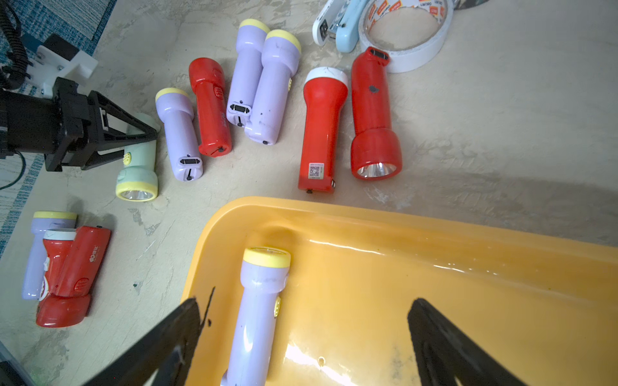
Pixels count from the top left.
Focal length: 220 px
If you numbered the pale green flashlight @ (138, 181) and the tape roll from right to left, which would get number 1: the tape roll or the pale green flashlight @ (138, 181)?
the tape roll
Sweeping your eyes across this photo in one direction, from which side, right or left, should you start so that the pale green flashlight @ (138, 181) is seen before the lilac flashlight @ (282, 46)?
left
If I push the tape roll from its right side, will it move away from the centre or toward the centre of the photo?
toward the centre
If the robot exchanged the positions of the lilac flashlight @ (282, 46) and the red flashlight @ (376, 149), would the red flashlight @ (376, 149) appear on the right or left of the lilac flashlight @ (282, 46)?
left
